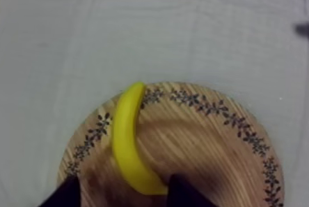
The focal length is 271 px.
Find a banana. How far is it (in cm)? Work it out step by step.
Position in the image: (128, 143)
Opposite edges: (123, 92), (145, 194)
Size in pixels = sqrt((145 - 123)^2 + (194 - 92)^2) = 104 px
Physical size: about 13.9 cm
Depth = focal length * physical size / size in pixels = 271 * 13.9 / 104 = 36.2 cm
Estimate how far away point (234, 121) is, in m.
0.33
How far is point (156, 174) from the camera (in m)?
0.35
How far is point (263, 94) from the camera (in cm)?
33.5
